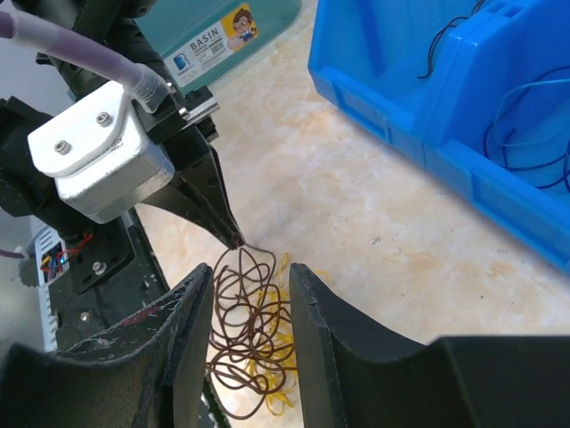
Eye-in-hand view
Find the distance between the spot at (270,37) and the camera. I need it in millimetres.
521mm
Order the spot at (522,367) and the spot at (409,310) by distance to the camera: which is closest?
the spot at (522,367)
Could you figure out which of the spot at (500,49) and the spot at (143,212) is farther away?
the spot at (143,212)
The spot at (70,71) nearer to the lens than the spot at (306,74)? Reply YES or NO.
YES
